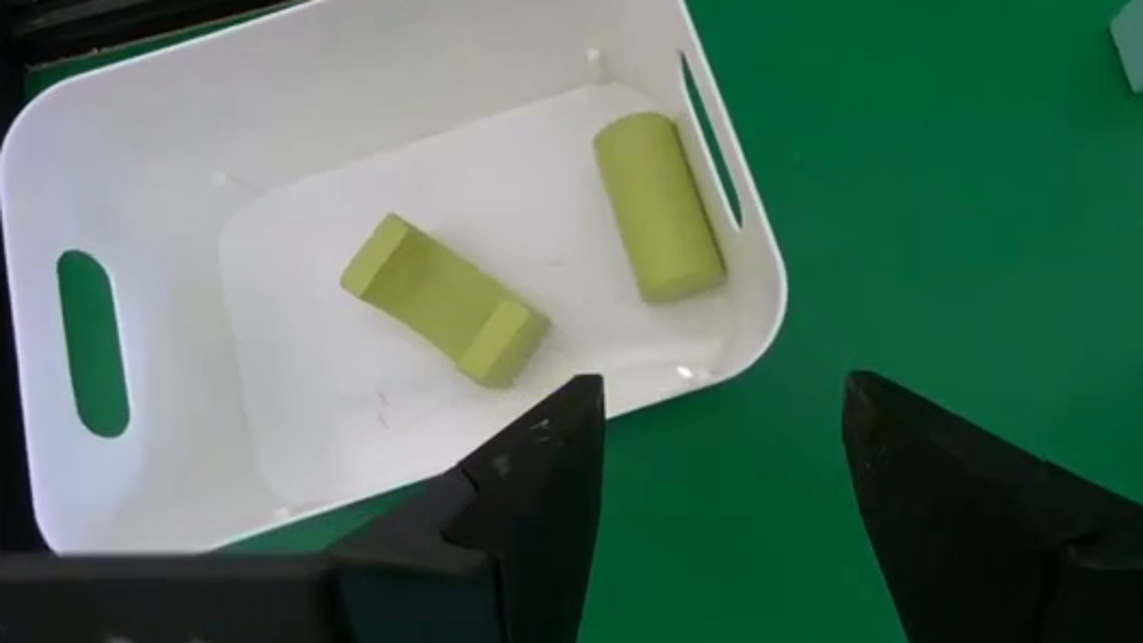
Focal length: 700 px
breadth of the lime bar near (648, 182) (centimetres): 2.8
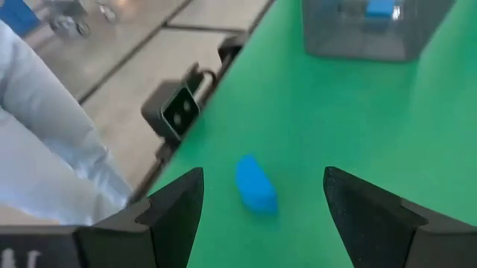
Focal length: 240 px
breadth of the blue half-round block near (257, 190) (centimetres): 2.2
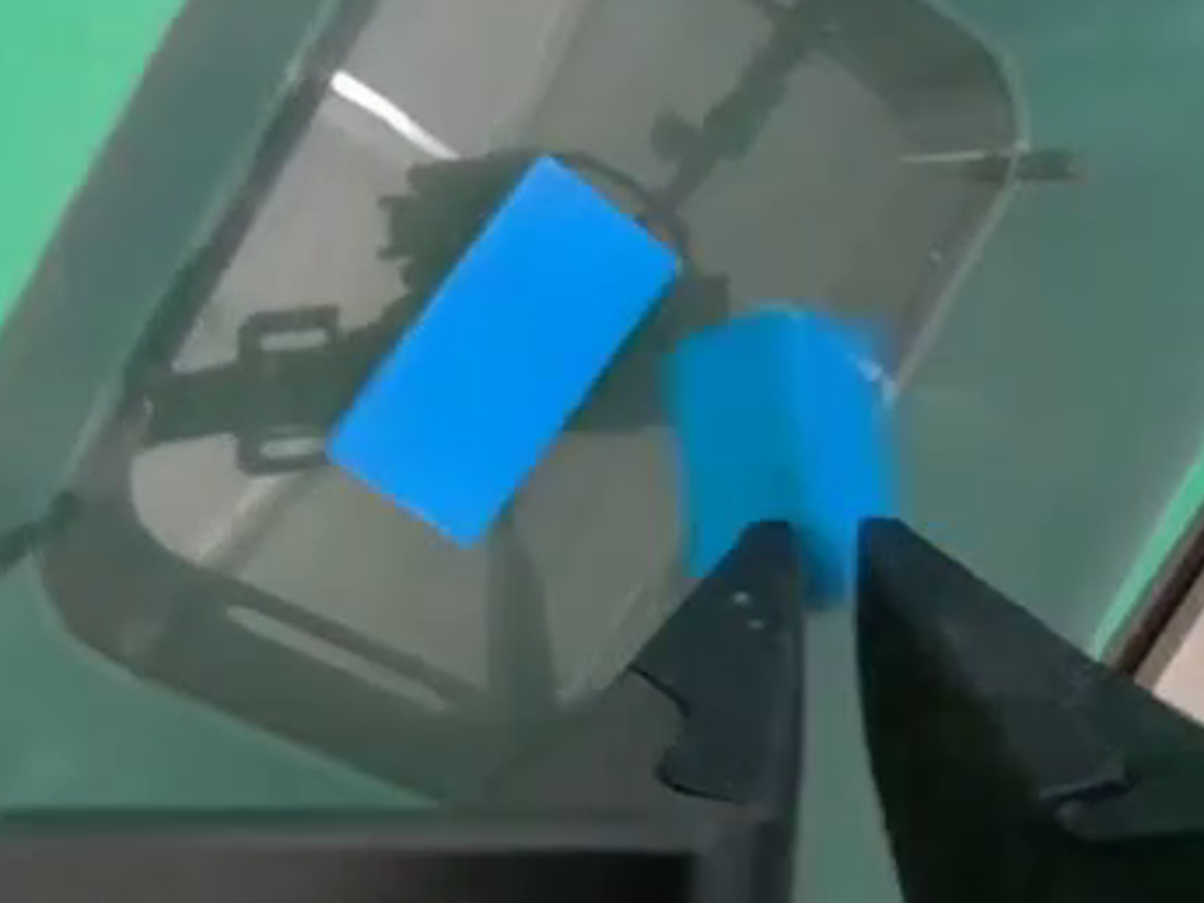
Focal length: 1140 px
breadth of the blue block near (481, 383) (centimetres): 2.9
